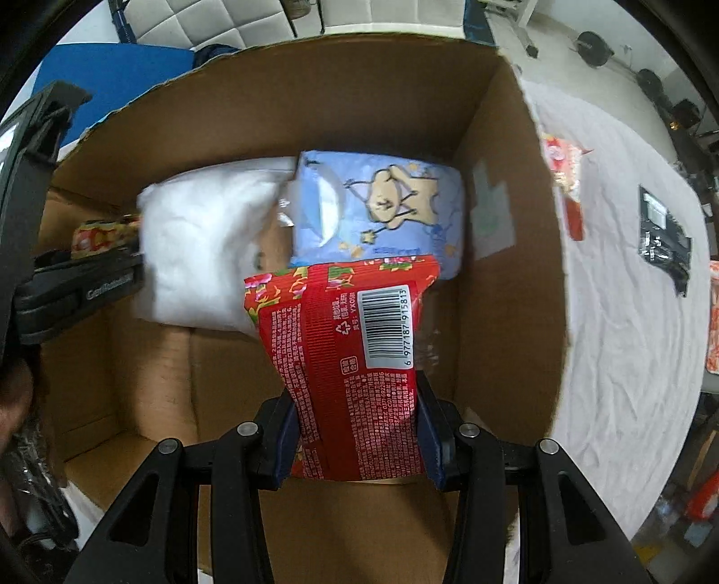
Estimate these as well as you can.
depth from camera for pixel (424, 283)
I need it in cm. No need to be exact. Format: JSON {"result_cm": 10}
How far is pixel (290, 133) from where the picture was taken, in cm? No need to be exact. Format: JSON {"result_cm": 14}
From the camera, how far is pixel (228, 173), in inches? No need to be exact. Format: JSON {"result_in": 6}
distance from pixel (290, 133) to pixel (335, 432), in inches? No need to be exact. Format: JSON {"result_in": 6}
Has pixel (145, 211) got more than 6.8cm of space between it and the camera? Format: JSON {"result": true}
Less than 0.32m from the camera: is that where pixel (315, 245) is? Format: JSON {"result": true}
